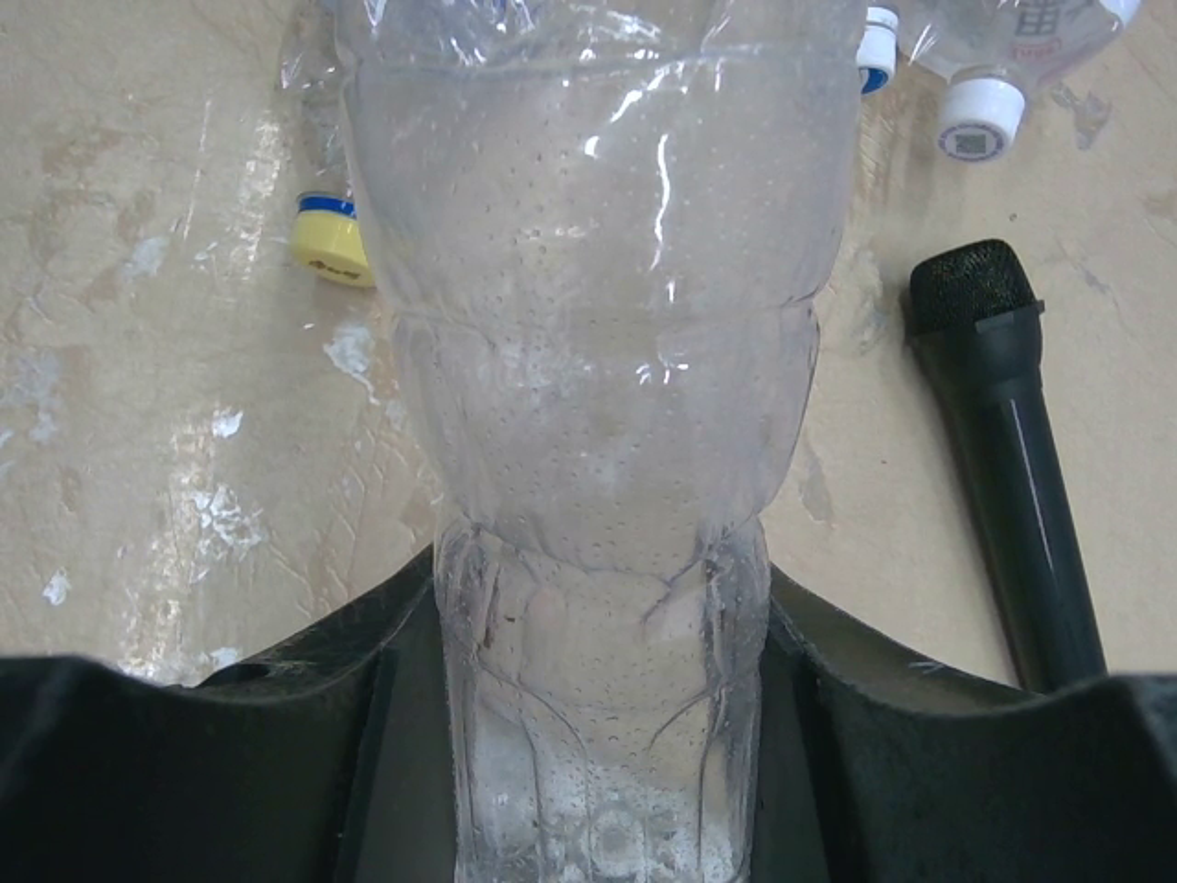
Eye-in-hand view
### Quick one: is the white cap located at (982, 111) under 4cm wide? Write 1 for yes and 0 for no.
1

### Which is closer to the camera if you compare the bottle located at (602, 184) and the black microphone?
the bottle

